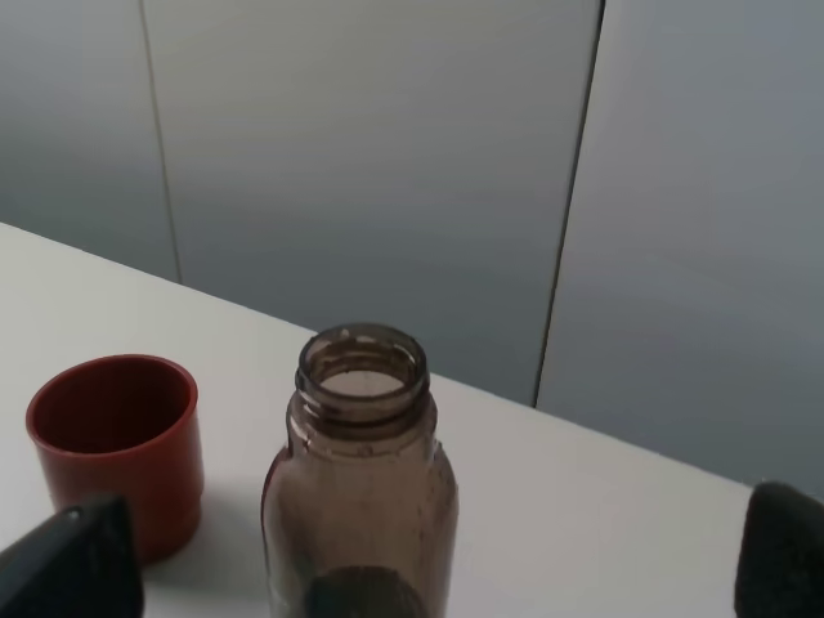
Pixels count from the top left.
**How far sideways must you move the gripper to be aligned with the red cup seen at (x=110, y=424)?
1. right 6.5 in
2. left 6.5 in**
2.

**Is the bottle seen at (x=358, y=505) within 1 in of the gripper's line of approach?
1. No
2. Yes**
1.

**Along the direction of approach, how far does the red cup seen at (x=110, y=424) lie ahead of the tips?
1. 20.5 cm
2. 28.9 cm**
2.

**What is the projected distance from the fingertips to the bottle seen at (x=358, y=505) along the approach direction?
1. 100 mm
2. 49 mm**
1.

